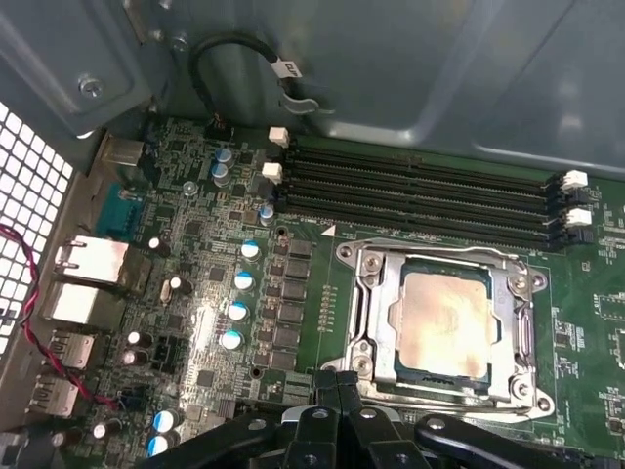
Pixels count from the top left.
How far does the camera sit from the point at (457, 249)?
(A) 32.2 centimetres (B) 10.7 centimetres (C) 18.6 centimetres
C
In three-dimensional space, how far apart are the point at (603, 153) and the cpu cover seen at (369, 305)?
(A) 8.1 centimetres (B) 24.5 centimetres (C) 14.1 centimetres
C
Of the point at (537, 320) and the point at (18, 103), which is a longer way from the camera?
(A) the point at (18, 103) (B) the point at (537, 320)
B
